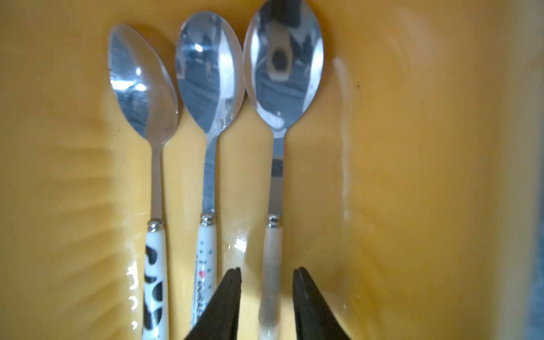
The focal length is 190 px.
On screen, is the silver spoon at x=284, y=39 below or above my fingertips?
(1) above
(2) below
(1)
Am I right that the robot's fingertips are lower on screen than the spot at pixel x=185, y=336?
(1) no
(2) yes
(1)
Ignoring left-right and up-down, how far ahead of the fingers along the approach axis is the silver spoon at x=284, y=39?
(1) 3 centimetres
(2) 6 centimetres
(1)
